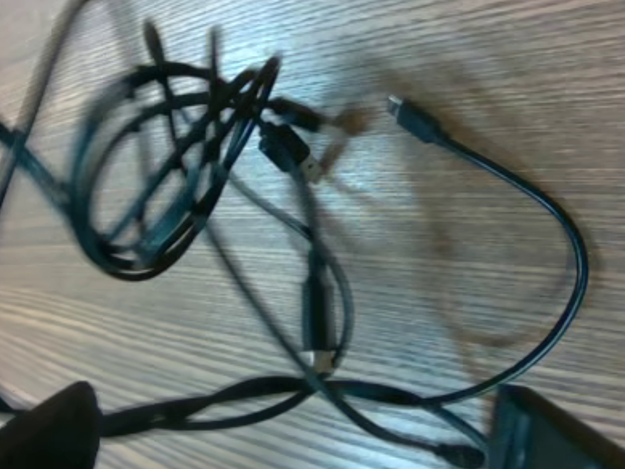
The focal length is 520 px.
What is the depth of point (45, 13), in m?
0.342
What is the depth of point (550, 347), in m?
0.176
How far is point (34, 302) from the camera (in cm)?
39.2
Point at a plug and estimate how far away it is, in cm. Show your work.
Position in the image: (281, 145)
Edges: (262, 124), (317, 180)
Size in the image = √((317 - 262)² + (180 - 124)²) = 78 px
Physical size ≈ 3.6 cm
Depth = focal length · physical size / size in the image = 520 · 3.6 / 78 = 24.0 cm
